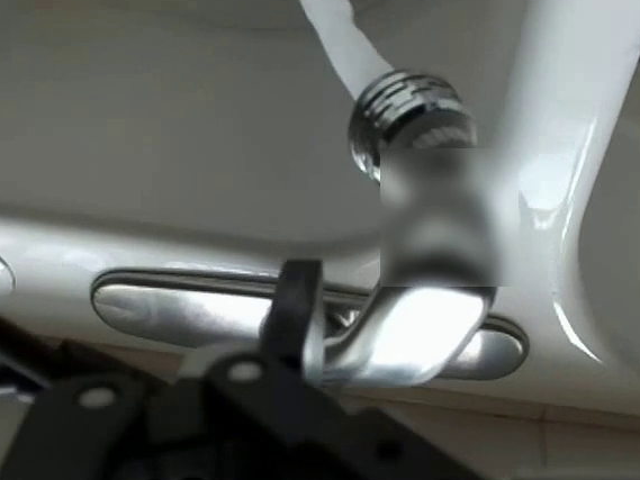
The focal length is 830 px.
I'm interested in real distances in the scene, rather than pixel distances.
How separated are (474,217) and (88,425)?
0.117 meters

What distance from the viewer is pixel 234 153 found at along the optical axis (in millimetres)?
509

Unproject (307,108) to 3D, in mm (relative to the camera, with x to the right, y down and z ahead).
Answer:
(-8, -88, 548)

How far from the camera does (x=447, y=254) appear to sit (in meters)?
0.192

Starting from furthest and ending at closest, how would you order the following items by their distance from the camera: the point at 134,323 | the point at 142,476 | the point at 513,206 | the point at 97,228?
the point at 134,323
the point at 97,228
the point at 513,206
the point at 142,476

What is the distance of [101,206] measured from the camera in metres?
0.467

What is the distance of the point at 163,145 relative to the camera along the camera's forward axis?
0.508 metres

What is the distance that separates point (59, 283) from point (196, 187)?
9.6 centimetres

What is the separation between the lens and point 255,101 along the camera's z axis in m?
0.548

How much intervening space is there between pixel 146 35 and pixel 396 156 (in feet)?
1.341

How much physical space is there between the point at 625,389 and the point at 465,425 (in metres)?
0.102

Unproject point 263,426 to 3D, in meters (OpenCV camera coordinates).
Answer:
(-0.007, 0.023, 0.104)

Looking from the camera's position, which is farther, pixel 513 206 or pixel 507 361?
pixel 507 361

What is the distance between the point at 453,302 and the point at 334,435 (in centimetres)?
10.3

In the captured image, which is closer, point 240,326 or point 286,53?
point 240,326

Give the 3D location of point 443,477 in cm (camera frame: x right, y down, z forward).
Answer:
(1.3, 2.5, 8.7)

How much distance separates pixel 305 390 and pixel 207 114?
1.443 feet

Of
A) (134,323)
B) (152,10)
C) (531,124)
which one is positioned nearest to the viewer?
(531,124)

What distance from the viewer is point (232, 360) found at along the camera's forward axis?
0.386 ft

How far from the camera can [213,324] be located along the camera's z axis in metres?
0.488

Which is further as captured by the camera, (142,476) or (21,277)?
(21,277)

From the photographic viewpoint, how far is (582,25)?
342 mm

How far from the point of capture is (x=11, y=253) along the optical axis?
0.476 m
